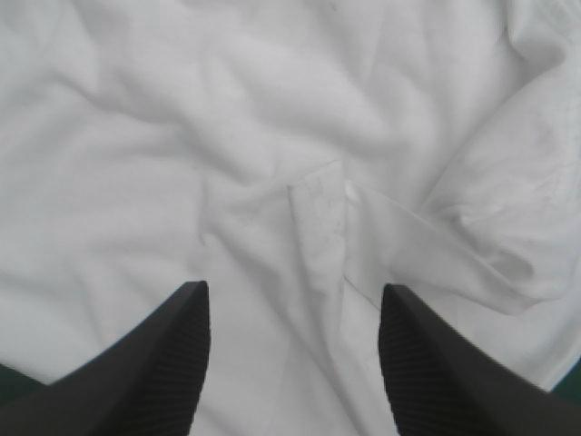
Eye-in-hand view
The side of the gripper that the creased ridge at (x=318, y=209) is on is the right.
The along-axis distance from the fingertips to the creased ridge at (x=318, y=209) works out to 9.6 centimeters.
